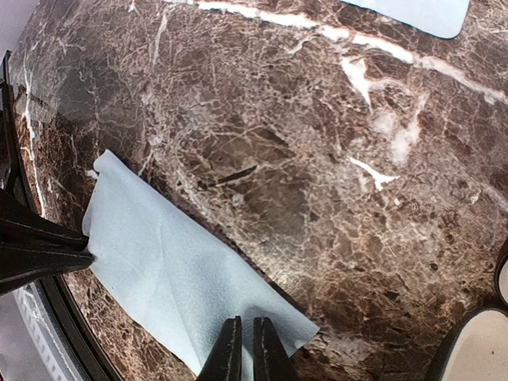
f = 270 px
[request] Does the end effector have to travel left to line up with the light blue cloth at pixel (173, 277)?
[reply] yes
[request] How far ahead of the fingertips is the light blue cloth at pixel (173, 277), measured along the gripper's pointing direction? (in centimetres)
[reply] 2.1 centimetres
